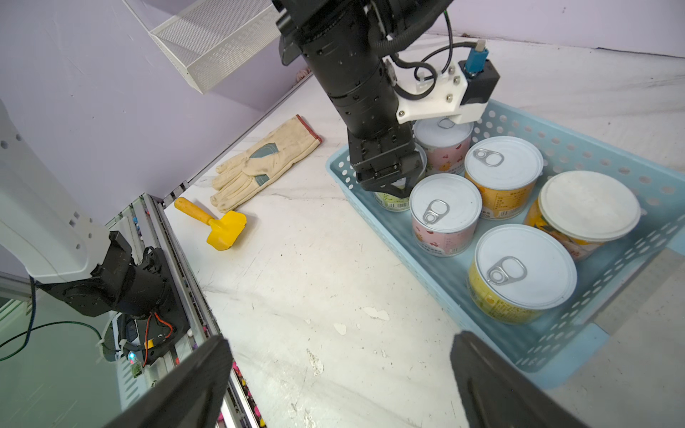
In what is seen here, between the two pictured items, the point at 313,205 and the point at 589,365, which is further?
the point at 313,205

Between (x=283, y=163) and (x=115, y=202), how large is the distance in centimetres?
45.3

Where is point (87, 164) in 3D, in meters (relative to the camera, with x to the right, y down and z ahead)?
(-0.541, -0.089, 0.517)

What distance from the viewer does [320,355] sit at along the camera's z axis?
28.9 centimetres

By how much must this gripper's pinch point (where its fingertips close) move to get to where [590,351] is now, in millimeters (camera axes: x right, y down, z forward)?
(168, 38, 65)

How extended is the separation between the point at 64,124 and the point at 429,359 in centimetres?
72.9

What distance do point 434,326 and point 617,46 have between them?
49.7cm

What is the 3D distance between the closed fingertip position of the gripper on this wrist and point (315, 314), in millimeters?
237

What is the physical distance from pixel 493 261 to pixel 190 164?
703 mm

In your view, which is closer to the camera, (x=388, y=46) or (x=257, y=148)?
(x=388, y=46)

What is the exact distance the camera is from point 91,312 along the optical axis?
32.5 centimetres

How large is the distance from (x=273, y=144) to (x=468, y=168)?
392 millimetres

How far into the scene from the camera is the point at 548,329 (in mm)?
226

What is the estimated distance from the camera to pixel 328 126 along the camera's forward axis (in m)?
0.517

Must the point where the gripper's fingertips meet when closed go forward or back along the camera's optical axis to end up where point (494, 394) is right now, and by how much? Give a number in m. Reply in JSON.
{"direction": "back", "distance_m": 0.025}

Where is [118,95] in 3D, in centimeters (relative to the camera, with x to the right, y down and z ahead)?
(-45.3, -21.8, 49.4)

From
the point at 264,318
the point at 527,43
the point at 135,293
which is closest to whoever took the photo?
the point at 264,318

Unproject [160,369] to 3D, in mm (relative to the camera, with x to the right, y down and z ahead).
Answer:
(-256, 216, 346)

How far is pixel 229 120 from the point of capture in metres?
0.657

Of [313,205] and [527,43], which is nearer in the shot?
[313,205]

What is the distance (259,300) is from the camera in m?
0.353

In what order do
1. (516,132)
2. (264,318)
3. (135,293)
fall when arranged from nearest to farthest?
(516,132) < (264,318) < (135,293)

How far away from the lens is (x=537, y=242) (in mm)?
222

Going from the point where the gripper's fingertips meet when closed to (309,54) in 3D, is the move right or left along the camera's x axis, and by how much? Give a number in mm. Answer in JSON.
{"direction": "left", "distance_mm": 21}

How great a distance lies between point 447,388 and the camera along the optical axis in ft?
0.781

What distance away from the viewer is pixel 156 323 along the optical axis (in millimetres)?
372

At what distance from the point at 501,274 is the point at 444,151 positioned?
0.160m
